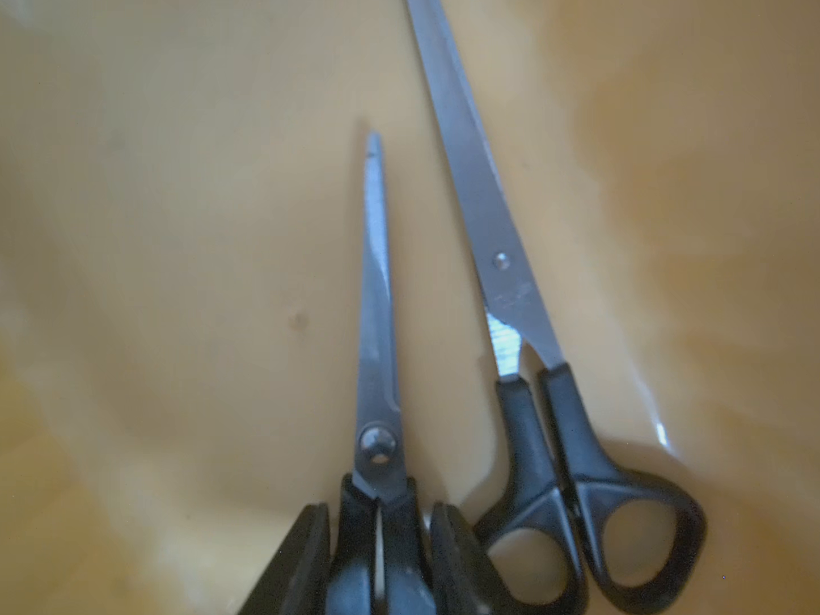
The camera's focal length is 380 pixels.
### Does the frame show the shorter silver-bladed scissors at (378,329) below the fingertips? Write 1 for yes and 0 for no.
0

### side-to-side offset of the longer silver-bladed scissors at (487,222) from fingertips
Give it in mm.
right: 21 millimeters

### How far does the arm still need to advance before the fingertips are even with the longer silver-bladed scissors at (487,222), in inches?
about 0.6 inches

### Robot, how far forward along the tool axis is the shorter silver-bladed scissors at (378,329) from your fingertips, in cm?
about 1.1 centimeters

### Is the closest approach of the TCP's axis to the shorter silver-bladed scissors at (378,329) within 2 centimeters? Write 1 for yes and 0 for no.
0

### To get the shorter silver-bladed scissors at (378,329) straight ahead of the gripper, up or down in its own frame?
up

